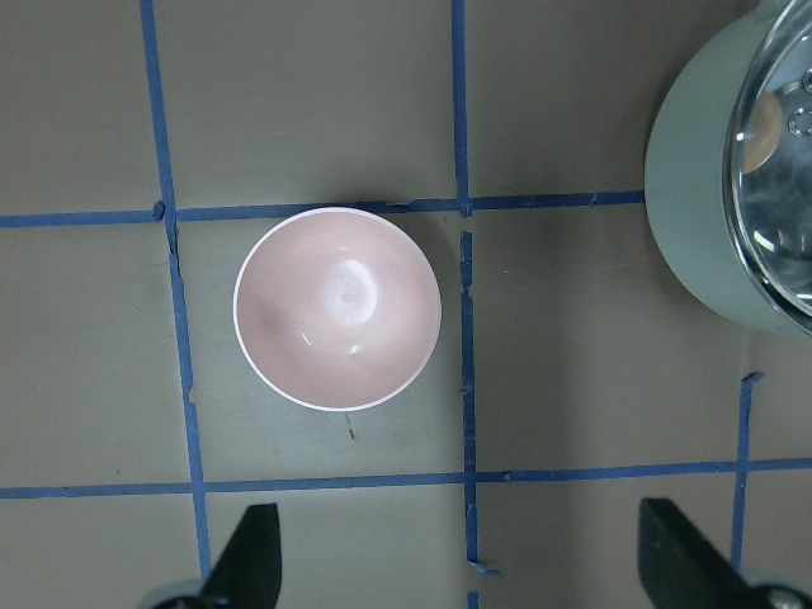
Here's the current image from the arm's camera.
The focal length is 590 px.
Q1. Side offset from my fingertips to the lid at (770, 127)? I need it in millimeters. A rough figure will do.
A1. 235mm to the right, more or less.

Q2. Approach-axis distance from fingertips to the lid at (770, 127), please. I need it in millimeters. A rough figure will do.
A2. Around 266mm forward.

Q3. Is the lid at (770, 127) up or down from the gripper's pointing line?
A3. The gripper should go up.

